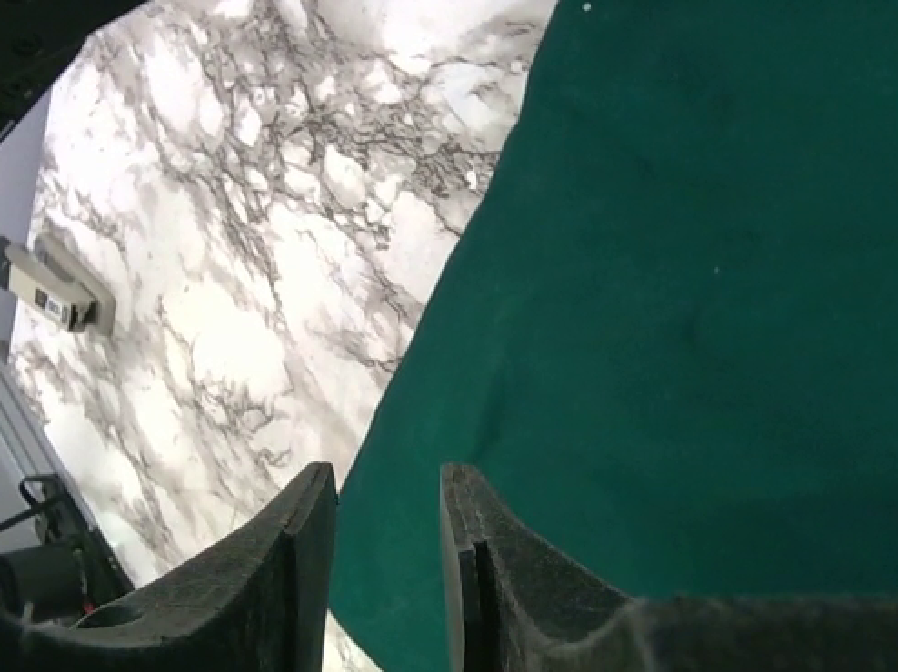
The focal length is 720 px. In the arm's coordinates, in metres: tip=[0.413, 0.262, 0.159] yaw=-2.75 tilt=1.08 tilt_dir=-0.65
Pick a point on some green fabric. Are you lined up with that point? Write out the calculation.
Green fabric: pixel (704, 340)
Spot straight below the gripper: (592, 445)
Offset right in the picture: about 0.033 m
Offset up in the picture: about 0.030 m
Picture right, in the arm's axes = (cos(yaw), sin(yaw)) = (cos(-2.75), sin(-2.75)) = (-0.924, -0.382)
Picture up, in the arm's axes = (-sin(yaw), cos(yaw)) = (0.382, -0.924)
Move = offset right * picture right + offset up * picture up = 0.033 * (-0.924, -0.382) + 0.030 * (0.382, -0.924) = (-0.019, -0.040) m
Goal = tip + move = (0.413, 0.262) + (-0.019, -0.040) = (0.394, 0.222) m
Length of the move = sqrt((-0.019)^2 + (-0.040)^2) = 0.044 m
Lined up (within 0.02 m)? 0.044 >= 0.02, so no
